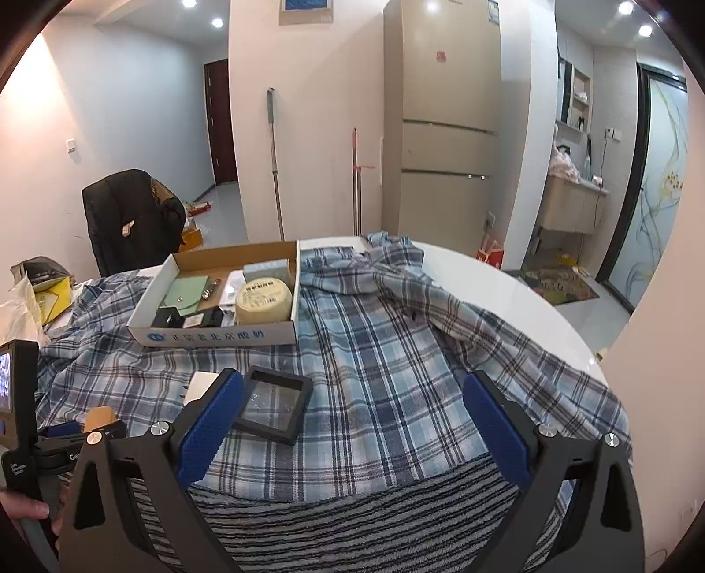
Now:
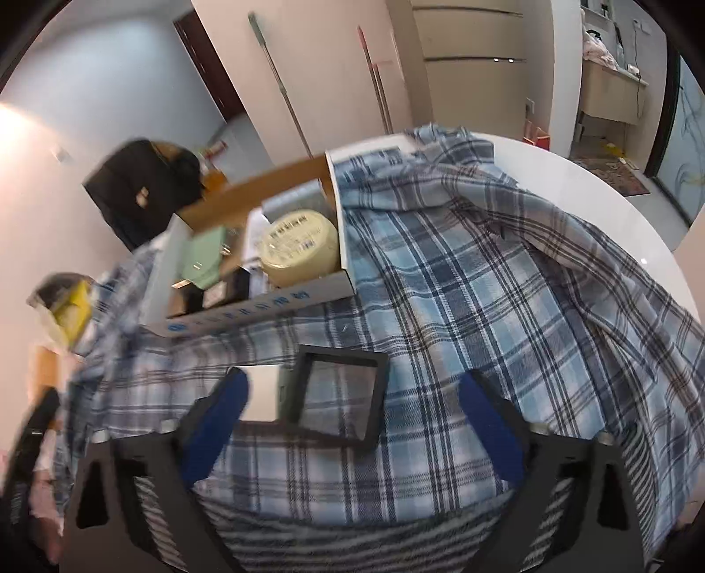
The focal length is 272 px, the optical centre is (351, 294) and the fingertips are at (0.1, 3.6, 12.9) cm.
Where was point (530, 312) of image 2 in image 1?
[424, 369]
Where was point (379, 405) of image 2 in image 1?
[300, 415]
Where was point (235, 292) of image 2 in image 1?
[210, 322]
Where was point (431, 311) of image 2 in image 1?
[348, 360]
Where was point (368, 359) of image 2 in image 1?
[298, 380]
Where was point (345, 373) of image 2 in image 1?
[279, 391]
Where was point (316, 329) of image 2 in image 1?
[264, 360]
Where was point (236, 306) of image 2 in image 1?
[210, 330]
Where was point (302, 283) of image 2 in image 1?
[261, 324]
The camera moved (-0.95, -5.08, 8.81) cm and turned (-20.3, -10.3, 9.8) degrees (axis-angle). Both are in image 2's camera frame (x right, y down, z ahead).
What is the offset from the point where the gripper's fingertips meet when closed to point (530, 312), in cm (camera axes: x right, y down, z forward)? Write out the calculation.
Same point in image 1: (424, 369)
Lens distortion: noticeable, but triangulation still works here
Corrected for the turn = (424, 369) rotated by (20.3, 10.3, -9.8) degrees = (481, 254)
Disparity in y = 254 − 312 = -58 px
Pixels from centre = 254 − 294 = -40 px
Depth = (focal length × move down − pixels from centre × move ahead) ÷ disparity = (272 × (-5.08) − (-40) × 8.81) ÷ (-58) = (-1381.76 − (-352.4)) ÷ (-58) = -1029.36 ÷ (-58) = 17.7 cm
Right of the camera ≈ 13.9 cm
Down from the camera ≈ 1.4 cm
From the fingertips = (right, down, depth) − fingertips = (13.9, 1.4, 17.7) − (0.1, 3.6, 12.9) = (13.8, -2.2, 4.8) cm
Between the fingers? no
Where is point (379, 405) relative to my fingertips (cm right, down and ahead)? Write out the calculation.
Same point in image 1: (300, 415)
Lens distortion: small
Corrected for the turn = (300, 415) rotated by (20.3, 10.3, -9.8) degrees = (363, 313)
Disparity in y = 313 − 405 = -92 px
Pixels from centre = 313 − 294 = 19 px
Depth = (focal length × move down − pixels from centre × move ahead) ÷ disparity = (272 × (-5.08) − 19 × 8.81) ÷ (-92) = (-1381.76 − 167.39) ÷ (-92) = -1549.15 ÷ (-92) = 16.8 cm
Right of the camera ≈ 1.9 cm
Down from the camera ≈ 7.4 cm
From the fingertips = (right, down, depth) − fingertips = (1.9, 7.4, 16.8) − (0.1, 3.6, 12.9) = (1.8, 3.8, 3.9) cm
Between the fingers? no
